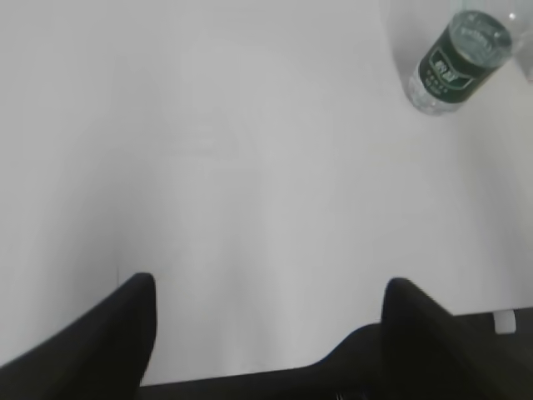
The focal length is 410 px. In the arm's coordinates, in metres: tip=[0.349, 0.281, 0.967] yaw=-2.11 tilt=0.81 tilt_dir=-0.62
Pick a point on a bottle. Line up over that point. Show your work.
Bottle: pixel (455, 62)
Going straight down, the gripper lands at: (246, 346)
Error right in the picture ≈ 0.161 m
Error up in the picture ≈ 0.216 m
Picture right, in the arm's axes = (cos(yaw), sin(yaw)) = (cos(-2.11), sin(-2.11)) = (-0.513, -0.858)
Picture up, in the arm's axes = (-sin(yaw), cos(yaw)) = (0.858, -0.513)
Move = error right × picture right + error up × picture up = 0.161 × (-0.513, -0.858) + 0.216 × (0.858, -0.513) = (0.103, -0.249) m
Target = tip + move = (0.349, 0.281) + (0.103, -0.249) = (0.452, 0.032) m
Length of the move = √(0.103² + (-0.249)²) = 0.269 m
Lined up already (within 0.02 m)? 0.269 ≥ 0.02, so no
